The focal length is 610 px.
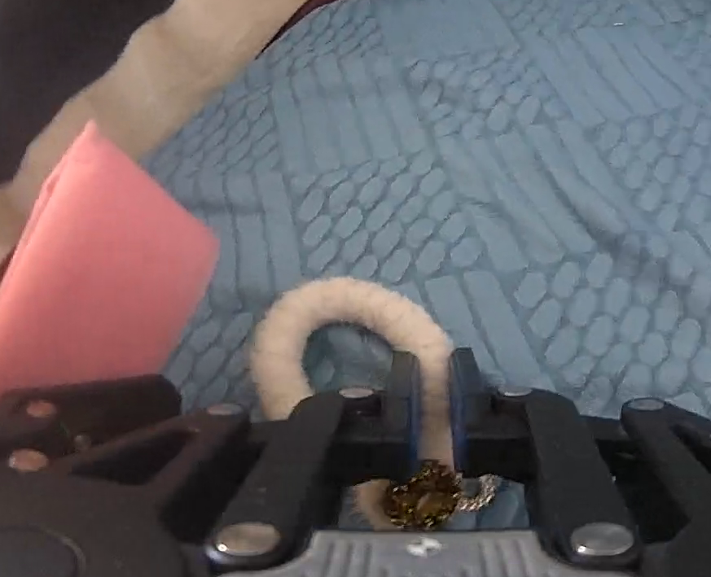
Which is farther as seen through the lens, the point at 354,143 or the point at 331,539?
the point at 354,143

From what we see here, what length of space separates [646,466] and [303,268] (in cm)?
14.5

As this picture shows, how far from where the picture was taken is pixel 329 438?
0.085 metres

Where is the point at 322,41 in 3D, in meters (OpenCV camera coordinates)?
(-0.018, -0.115, 0.269)

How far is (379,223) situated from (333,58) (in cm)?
9.8

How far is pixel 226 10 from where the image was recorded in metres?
0.268

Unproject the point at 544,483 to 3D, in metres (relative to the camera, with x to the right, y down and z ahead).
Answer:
(0.023, 0.025, 0.070)

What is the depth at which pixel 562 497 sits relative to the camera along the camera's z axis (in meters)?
0.066

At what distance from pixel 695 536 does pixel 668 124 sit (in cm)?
19.0

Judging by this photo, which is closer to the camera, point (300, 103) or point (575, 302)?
point (575, 302)

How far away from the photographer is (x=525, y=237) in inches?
7.56

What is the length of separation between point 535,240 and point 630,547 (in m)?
0.144

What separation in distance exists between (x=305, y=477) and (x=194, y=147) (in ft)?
0.664

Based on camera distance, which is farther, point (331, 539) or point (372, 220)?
point (372, 220)

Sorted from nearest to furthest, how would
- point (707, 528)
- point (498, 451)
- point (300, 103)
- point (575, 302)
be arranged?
point (707, 528) < point (498, 451) < point (575, 302) < point (300, 103)

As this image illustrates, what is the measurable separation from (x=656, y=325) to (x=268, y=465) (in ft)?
0.435

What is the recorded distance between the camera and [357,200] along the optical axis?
21.3 centimetres

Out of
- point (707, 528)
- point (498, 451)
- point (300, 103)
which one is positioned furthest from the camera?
point (300, 103)

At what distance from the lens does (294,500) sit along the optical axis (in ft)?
0.233

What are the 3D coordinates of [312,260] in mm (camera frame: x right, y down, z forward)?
(-15, -9, 204)

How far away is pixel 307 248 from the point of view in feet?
0.678

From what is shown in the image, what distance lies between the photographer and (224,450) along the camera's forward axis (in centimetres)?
8.3

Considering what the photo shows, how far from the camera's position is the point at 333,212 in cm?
21.2
